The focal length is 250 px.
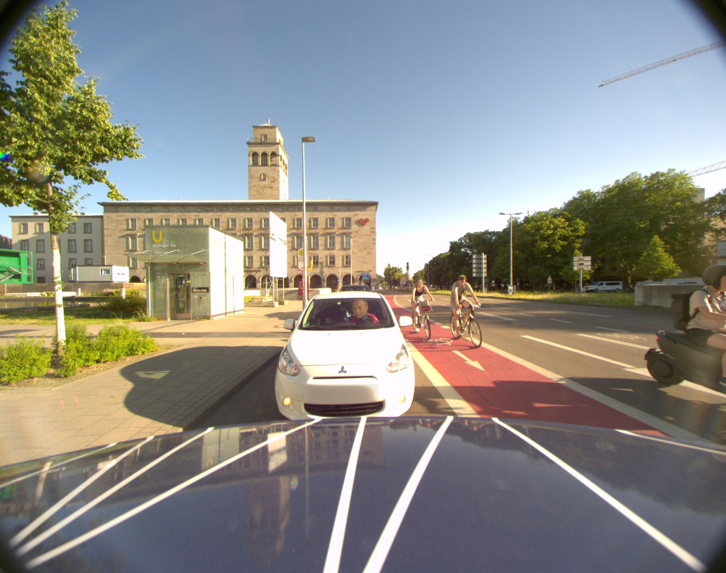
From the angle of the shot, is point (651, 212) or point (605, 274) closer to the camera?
point (651, 212)

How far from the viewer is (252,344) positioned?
7207 mm

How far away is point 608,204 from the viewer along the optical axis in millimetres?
56359

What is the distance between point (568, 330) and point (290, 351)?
9532 millimetres

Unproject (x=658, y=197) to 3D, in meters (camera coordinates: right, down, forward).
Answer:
(60.51, -18.95, 52.36)

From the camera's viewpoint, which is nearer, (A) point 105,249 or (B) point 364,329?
(B) point 364,329

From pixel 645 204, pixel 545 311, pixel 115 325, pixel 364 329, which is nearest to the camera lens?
pixel 364 329

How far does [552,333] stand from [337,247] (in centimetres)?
5035

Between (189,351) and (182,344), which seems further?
(182,344)

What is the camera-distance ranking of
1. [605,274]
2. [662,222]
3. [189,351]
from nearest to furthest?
[189,351]
[662,222]
[605,274]

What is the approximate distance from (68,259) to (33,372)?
83.0 meters

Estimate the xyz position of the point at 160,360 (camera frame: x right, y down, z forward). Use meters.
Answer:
(-4.59, 1.60, 5.73)

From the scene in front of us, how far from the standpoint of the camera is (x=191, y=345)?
6978mm

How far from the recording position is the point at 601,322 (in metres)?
9.83

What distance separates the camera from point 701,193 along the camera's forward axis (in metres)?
60.9

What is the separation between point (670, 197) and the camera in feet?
170

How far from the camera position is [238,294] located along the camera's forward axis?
14018 mm

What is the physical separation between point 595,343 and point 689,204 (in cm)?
9244

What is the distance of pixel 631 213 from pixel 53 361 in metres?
80.2

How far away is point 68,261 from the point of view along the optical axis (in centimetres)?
5828

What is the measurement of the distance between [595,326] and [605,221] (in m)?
77.3

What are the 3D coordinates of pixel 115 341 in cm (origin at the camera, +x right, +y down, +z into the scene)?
(-551, 116, 563)

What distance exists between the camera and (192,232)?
1125cm
